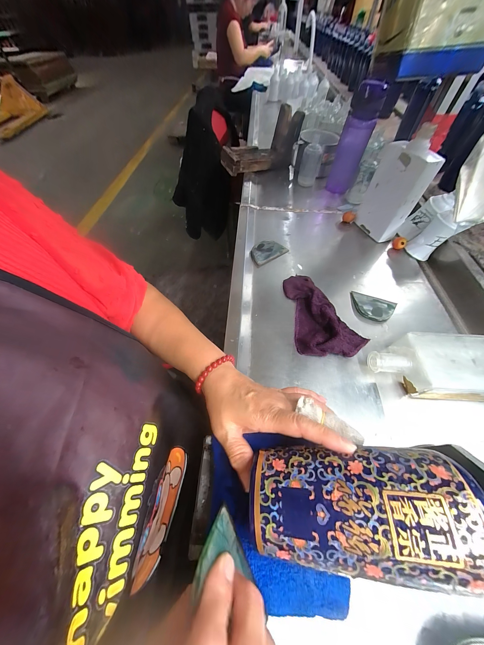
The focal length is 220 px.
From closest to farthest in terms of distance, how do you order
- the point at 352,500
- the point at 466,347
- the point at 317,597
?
the point at 352,500, the point at 317,597, the point at 466,347

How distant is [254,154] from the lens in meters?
0.737

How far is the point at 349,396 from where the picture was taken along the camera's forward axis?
12.74 inches

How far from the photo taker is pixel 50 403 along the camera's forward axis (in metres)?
0.143

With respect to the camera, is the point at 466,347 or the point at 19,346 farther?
the point at 466,347

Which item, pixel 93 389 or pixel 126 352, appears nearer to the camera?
pixel 93 389

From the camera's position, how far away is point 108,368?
0.184 metres

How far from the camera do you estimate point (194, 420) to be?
303 millimetres

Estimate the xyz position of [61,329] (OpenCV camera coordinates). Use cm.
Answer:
(-13.4, 0.6, 16.2)

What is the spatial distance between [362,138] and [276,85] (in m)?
1.072

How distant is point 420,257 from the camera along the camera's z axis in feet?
1.669

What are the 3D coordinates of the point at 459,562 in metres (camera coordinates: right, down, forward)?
(0.132, 0.145, 0.132)

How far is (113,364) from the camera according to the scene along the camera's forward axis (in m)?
0.191

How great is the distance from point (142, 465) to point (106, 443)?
0.043 meters

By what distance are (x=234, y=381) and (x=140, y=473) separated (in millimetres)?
119

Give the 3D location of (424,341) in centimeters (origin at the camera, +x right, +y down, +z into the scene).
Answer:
(28.3, 3.0, 33.7)

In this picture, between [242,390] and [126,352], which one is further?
[242,390]

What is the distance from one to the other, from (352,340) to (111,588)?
15.48 inches

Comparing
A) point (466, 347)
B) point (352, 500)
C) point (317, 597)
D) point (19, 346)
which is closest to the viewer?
point (19, 346)

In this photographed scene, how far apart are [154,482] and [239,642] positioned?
119 mm

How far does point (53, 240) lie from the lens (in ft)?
0.585

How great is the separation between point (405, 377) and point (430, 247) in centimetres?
35.4

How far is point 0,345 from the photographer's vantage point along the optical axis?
12.7 cm
